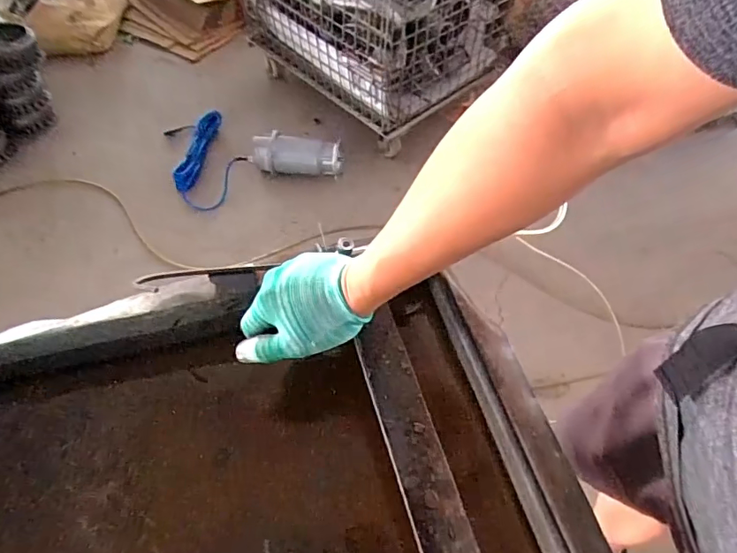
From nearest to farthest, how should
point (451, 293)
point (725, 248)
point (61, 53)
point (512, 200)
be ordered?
point (512, 200), point (451, 293), point (725, 248), point (61, 53)

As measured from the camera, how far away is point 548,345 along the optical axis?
58.72 inches

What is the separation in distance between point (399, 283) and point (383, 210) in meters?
1.33

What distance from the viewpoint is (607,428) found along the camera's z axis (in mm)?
548

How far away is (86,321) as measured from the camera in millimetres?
527

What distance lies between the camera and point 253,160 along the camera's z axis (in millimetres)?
1773

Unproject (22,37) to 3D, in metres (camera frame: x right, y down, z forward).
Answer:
(-1.188, -0.821, 1.701)

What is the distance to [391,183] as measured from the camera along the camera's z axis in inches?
68.74

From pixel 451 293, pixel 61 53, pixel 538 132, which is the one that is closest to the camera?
pixel 538 132

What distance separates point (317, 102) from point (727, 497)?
1847 mm

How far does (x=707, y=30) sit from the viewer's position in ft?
0.67

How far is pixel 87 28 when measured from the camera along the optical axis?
7.525 ft

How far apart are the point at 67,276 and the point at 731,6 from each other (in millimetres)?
1697

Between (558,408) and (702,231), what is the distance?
788 mm

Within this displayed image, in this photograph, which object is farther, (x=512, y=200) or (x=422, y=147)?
(x=422, y=147)

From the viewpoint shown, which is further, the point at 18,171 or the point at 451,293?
the point at 18,171

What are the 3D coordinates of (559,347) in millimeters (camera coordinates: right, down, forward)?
(576, 214, 1491)

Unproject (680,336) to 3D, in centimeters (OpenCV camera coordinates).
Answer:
(29.3, 5.6, 46.5)

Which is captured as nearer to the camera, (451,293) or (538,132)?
(538,132)

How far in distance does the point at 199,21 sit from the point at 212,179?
1050 millimetres

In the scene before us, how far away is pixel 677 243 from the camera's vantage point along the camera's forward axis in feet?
5.22

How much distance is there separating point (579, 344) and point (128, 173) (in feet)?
5.41

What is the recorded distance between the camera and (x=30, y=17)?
2225mm
